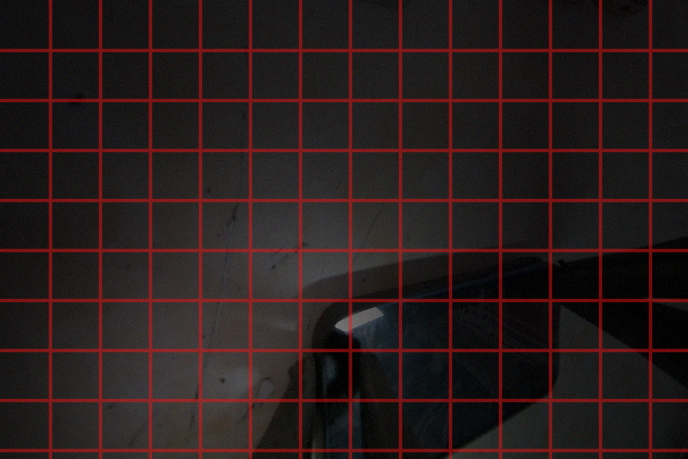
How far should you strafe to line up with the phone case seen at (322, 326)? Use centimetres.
left 0.4 centimeters

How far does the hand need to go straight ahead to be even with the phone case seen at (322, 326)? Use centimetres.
0.8 centimeters

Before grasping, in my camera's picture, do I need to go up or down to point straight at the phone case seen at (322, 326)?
up

